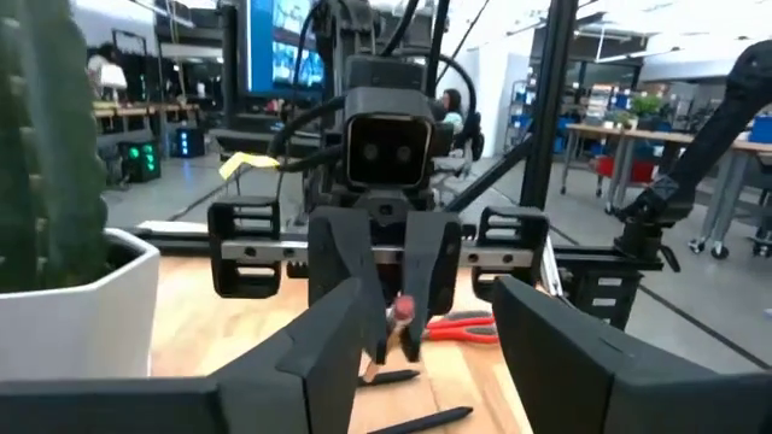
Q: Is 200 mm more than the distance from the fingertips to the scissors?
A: No.
